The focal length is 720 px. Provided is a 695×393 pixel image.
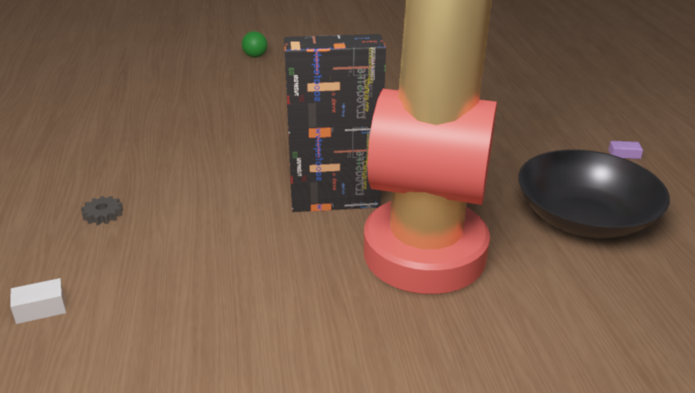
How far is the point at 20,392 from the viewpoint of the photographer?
55.3 centimetres

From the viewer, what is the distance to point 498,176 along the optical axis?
0.823 m

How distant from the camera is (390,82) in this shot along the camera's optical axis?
103.9 cm

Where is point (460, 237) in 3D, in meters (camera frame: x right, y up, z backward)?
(0.104, -0.037, -0.662)

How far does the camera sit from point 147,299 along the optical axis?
64.3cm

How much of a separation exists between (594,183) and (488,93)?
0.877ft

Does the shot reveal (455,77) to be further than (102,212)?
No

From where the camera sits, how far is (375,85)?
689 mm

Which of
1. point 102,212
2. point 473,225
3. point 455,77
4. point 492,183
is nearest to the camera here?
point 455,77

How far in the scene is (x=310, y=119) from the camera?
0.701 meters

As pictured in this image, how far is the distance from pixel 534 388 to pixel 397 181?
199mm

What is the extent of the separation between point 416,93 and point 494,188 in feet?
0.829

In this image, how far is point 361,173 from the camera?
29.17 inches

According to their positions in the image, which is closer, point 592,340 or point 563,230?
point 592,340

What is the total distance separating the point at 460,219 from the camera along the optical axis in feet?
2.122

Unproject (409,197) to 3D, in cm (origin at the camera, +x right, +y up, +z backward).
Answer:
(5.4, -0.1, -62.7)

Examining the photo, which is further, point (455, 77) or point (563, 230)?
point (563, 230)

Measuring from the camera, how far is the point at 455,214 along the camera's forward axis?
25.03 inches

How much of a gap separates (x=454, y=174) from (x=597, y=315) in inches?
7.22

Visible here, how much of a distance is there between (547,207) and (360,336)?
10.84 inches

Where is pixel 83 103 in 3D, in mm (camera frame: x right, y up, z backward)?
(-358, 126, -975)

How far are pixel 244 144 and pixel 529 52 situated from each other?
51.2 centimetres

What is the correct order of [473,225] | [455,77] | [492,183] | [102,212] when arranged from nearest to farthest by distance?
[455,77] → [473,225] → [102,212] → [492,183]
